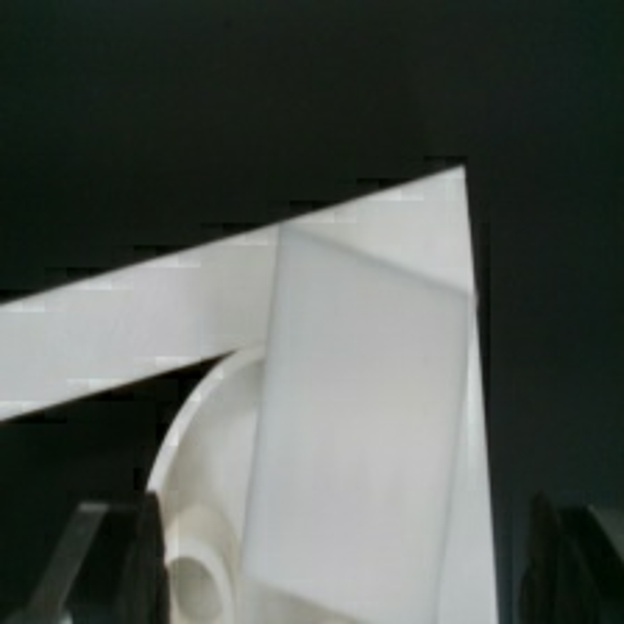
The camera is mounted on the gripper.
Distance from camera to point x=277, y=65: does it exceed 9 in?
Nope

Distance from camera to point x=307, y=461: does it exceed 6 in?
Nope

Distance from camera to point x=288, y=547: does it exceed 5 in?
Nope

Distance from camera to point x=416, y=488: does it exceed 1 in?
Yep

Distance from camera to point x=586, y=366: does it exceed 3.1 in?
Yep

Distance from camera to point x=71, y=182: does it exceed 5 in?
Yep

